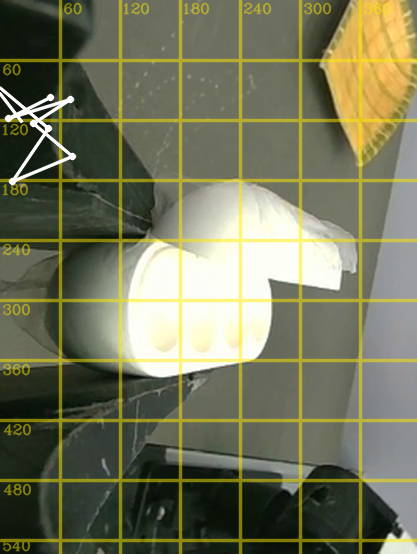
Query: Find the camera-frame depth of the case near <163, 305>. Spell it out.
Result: Ten centimetres
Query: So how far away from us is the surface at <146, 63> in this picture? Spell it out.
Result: Forty-three centimetres
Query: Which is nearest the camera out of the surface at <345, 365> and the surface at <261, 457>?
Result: The surface at <261, 457>
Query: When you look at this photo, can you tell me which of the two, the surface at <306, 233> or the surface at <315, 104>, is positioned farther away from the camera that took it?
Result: The surface at <315, 104>
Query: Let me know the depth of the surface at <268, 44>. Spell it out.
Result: Fifty-five centimetres
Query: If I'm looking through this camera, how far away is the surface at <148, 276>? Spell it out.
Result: Ten centimetres
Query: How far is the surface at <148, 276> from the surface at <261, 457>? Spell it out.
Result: Fifty-two centimetres
